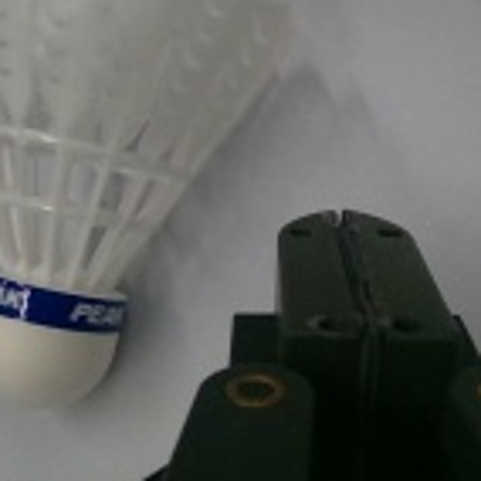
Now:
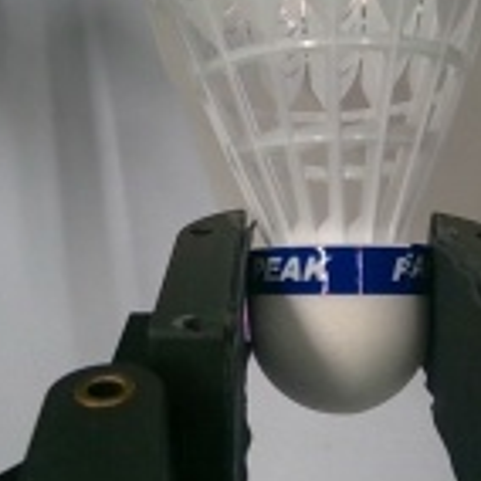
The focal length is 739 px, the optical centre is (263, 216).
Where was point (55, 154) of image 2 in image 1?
out of view
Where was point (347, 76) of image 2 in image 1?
moved
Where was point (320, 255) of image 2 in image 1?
moved
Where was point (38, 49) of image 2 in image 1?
out of view
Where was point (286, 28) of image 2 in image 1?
moved
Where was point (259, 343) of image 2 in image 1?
on the gripper
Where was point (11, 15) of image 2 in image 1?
out of view
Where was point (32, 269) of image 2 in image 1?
out of view
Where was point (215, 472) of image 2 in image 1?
on the gripper
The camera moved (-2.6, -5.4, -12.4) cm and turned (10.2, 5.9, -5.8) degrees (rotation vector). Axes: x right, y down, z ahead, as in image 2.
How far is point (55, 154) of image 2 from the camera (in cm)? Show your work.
Same point in image 1: out of view, so can't triangulate
Depth ≈ 35.2 cm
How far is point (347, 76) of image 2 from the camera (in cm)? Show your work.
Same point in image 1: it moved, so can't triangulate
Depth ≈ 8.9 cm
